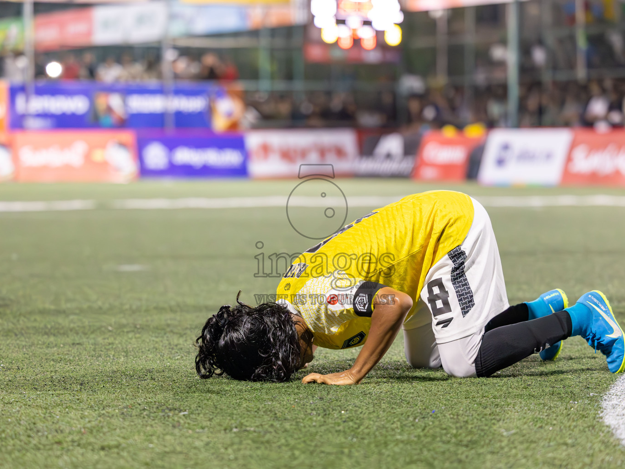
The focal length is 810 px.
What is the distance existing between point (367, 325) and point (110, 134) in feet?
60.3

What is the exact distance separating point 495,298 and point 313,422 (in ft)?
4.06

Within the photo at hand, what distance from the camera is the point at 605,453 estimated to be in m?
2.87

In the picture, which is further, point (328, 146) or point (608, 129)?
point (328, 146)

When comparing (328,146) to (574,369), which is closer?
(574,369)

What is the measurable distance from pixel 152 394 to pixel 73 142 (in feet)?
60.8

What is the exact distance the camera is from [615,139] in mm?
17187

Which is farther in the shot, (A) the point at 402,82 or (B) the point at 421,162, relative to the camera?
(A) the point at 402,82

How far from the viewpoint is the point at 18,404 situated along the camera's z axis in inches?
140

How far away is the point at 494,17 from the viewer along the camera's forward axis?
28392mm

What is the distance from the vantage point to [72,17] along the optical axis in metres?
29.0

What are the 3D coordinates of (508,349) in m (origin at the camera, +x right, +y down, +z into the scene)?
(0.93, 0.55, 3.85)

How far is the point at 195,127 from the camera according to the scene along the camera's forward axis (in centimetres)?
2700

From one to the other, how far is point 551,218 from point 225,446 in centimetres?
1017

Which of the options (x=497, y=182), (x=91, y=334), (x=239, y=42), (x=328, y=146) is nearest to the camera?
(x=91, y=334)

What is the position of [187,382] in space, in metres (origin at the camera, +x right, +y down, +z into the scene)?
(-0.61, 0.72, 3.95)

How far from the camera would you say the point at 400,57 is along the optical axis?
2562 centimetres

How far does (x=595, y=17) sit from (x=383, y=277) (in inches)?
890

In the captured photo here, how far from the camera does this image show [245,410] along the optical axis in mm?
3425

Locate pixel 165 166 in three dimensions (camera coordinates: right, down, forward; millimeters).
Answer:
(-3901, -1823, 21686)

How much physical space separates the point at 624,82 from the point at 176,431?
878 inches

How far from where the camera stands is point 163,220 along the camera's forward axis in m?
12.7

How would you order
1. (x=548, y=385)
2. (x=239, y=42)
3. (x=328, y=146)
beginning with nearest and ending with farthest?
(x=548, y=385) → (x=328, y=146) → (x=239, y=42)
